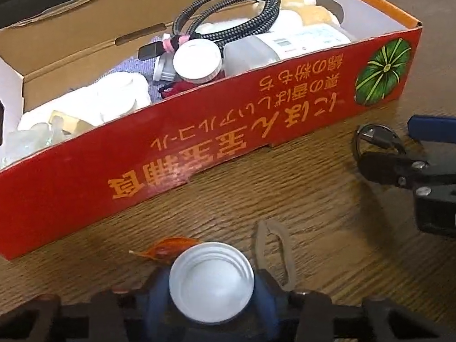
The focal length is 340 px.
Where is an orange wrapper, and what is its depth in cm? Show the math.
Location: (169, 247)
Endpoints: (145, 259), (198, 240)
Apparent span = sqrt((198 - 145)**2 + (259 - 240)**2) = 56 px
Physical span ~ 3.2 cm
Distance from the camera = focal length * physical span / apparent span = 340 * 3.2 / 56 = 19.4 cm
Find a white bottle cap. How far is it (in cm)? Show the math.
Location: (211, 281)
Endpoints: (211, 241), (211, 324)
Apparent span = 324 - 241 = 83 px
Physical span ~ 3.8 cm
Distance from the camera = focal length * physical span / apparent span = 340 * 3.8 / 83 = 15.6 cm
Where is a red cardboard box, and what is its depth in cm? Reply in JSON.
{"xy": [196, 158], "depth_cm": 19.6}
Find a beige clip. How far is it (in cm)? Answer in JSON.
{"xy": [276, 248], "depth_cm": 18.2}
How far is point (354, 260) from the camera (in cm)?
17.4
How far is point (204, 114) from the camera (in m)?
0.171
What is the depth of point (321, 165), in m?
0.214
